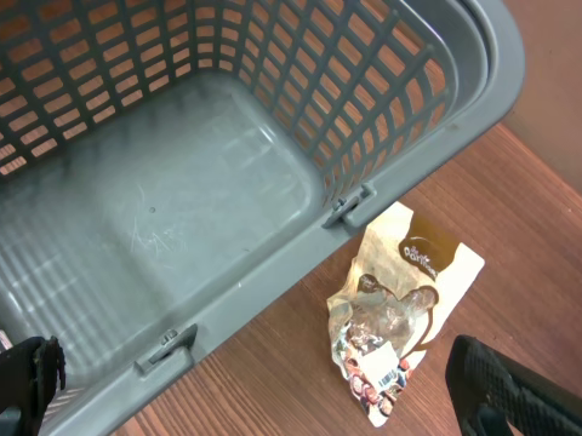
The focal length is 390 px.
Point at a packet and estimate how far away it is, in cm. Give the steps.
Position in the image: (414, 271)
Edges: (344, 376), (436, 228)
Apparent span = √((436 - 344)² + (376 - 228)²) = 174 px
Actual span ≈ 19.6 cm
Depth = focal length × actual span / apparent span = 390 × 19.6 / 174 = 43.9 cm
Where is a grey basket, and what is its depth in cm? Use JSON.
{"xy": [136, 151], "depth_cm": 44.7}
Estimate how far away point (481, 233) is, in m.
0.499
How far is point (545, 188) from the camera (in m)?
0.532
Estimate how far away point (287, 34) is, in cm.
37.0
